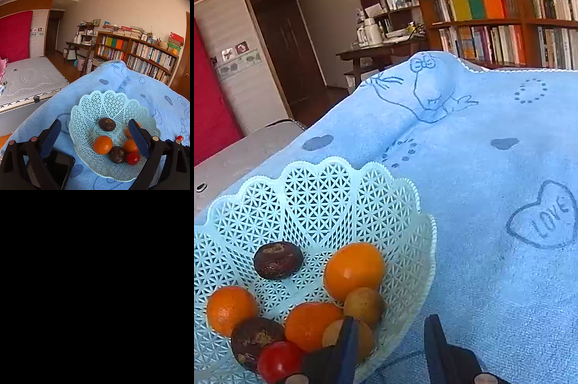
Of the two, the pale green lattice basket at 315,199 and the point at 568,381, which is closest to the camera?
the point at 568,381
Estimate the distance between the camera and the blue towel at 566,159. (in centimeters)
26.5 centimeters
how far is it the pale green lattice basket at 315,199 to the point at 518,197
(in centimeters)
17.7 centimeters
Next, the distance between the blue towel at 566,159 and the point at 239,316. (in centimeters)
31.7 centimeters
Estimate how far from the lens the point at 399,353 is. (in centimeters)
16.0 centimeters
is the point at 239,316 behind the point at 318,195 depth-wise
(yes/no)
no
